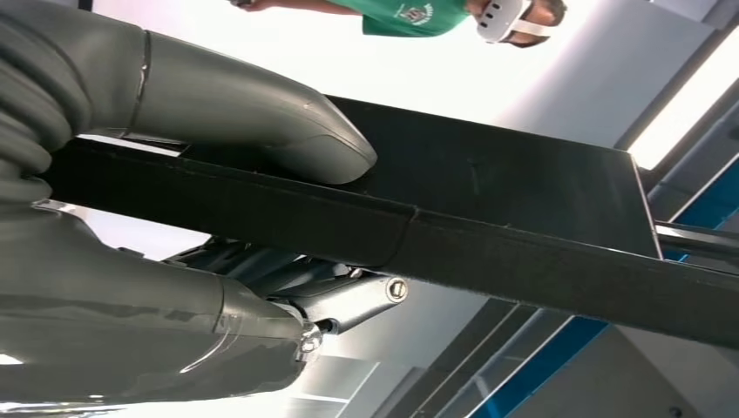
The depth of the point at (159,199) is ten centimetres.
